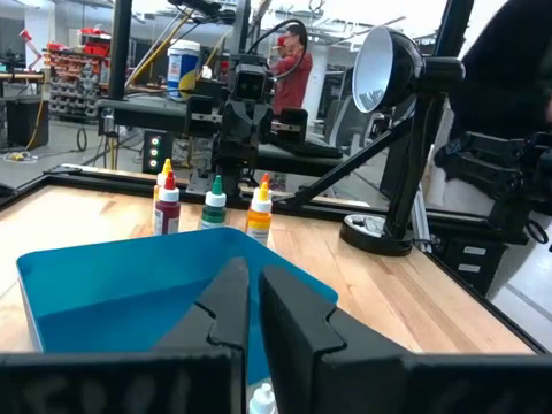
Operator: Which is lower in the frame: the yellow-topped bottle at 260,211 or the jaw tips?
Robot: the jaw tips
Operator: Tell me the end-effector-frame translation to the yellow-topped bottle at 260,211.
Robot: right by 1.4 in, down by 4.4 in and forward by 14.3 in
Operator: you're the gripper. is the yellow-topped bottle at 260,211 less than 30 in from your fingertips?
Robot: yes
